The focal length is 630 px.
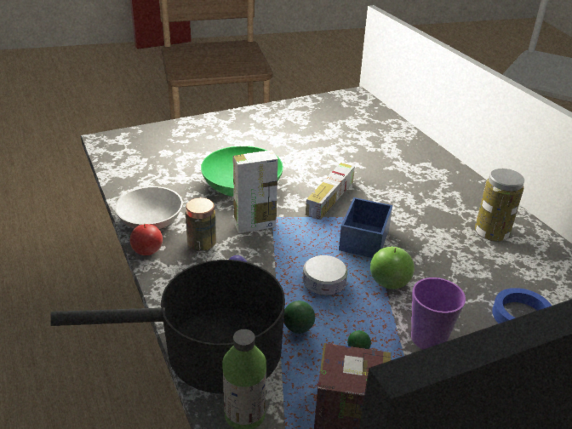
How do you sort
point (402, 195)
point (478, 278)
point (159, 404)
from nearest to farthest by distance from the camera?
point (478, 278) < point (402, 195) < point (159, 404)

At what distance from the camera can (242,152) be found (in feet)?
5.074

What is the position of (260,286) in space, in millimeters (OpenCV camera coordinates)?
(-45, 126, 1093)

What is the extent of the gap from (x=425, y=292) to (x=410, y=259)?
106 mm

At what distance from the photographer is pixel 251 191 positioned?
1.288 m

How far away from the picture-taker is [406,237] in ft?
4.426

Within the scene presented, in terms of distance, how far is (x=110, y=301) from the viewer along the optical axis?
2.104m

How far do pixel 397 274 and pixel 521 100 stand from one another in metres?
0.525

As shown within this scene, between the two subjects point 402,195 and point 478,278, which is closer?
point 478,278

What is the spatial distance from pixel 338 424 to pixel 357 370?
0.282 feet

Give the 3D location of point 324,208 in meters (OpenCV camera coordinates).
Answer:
(0.085, -0.014, 1.391)

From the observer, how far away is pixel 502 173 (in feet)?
4.272

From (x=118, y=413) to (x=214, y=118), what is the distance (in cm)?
87.4

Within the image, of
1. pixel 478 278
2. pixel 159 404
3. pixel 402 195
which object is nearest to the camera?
pixel 478 278

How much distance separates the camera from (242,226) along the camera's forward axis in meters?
1.332

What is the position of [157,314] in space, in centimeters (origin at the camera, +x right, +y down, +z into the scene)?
(-20.2, 15.7, 97.4)

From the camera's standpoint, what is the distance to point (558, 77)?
2617 mm

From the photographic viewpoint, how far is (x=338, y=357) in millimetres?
935

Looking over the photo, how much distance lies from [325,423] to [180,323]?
1.054ft

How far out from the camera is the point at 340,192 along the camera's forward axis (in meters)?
1.462

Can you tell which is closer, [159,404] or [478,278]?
[478,278]

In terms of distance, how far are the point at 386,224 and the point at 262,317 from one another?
13.32 inches

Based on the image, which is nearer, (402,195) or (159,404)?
(402,195)
